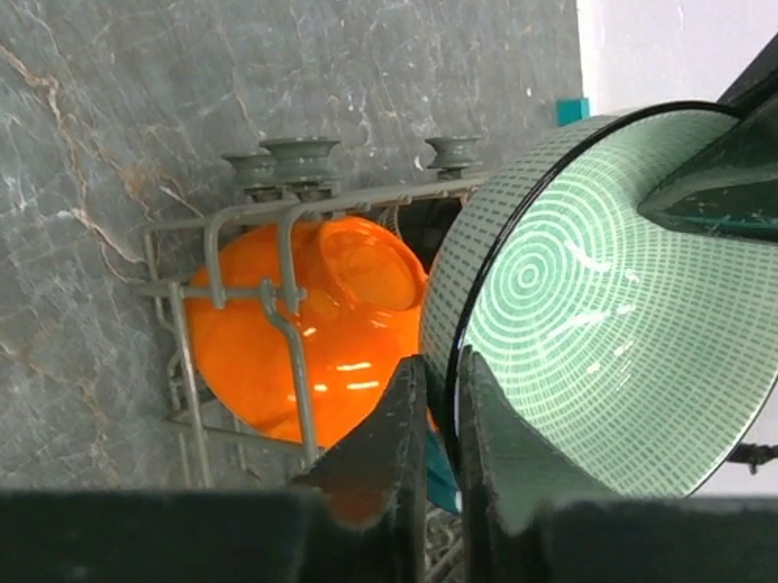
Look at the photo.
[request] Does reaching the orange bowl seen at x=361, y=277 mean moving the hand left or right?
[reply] Left
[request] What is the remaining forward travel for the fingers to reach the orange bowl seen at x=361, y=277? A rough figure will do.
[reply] 4 in
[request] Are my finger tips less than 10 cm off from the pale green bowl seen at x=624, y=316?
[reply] Yes
